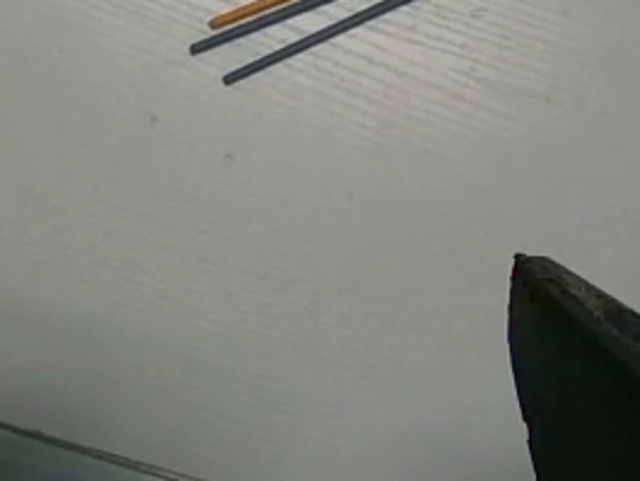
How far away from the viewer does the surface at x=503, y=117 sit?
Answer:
41.4 cm.
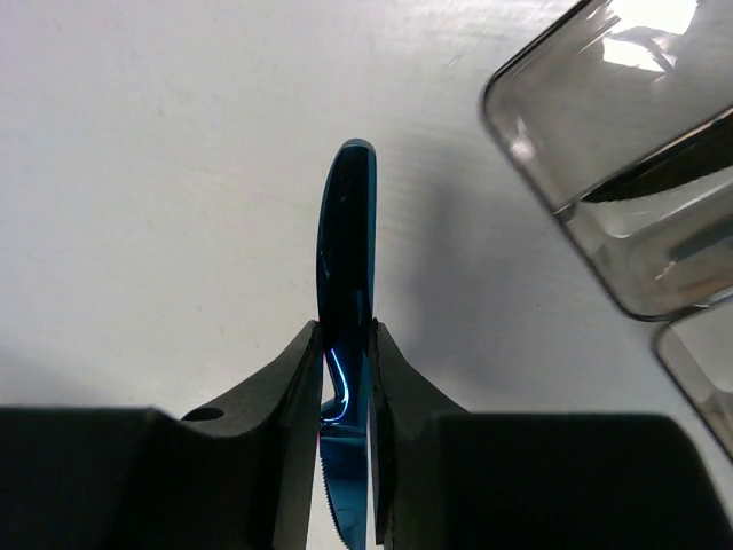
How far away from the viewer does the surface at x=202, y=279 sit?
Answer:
25.6 cm.
